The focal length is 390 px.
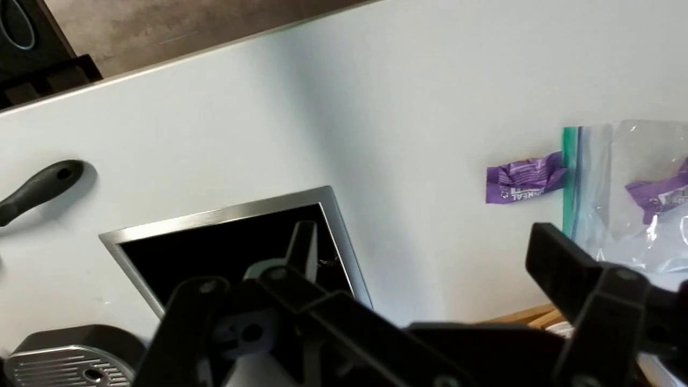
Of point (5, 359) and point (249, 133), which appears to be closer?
point (249, 133)

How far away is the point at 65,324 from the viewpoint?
21.40 inches

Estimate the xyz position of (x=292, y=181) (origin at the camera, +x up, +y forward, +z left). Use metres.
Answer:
(0.013, 0.394, 0.054)

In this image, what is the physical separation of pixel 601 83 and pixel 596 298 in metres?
0.295

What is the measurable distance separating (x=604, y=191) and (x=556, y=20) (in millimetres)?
172

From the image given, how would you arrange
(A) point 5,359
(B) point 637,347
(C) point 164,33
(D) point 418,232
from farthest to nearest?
(C) point 164,33 > (A) point 5,359 > (D) point 418,232 > (B) point 637,347

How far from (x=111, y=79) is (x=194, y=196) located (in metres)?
0.132

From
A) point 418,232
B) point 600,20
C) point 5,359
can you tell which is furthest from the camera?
point 5,359

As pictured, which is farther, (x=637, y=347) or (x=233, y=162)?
(x=233, y=162)

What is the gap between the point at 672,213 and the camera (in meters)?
0.364

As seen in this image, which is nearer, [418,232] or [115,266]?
[418,232]

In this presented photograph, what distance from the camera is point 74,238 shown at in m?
0.456

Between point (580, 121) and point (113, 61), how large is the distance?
1276 mm

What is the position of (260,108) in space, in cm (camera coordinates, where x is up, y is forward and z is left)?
(7.8, 35.5, 7.7)

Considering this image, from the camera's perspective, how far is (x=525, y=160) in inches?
14.41

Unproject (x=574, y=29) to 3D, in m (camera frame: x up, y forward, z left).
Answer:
(0.128, 0.304, -0.176)

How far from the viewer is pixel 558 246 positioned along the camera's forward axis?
5.39 inches

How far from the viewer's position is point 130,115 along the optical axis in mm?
367

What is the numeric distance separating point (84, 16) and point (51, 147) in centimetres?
97.5

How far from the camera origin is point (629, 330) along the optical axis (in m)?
0.086

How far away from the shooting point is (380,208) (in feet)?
1.328

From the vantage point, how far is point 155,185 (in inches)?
16.05

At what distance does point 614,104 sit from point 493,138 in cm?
10.0
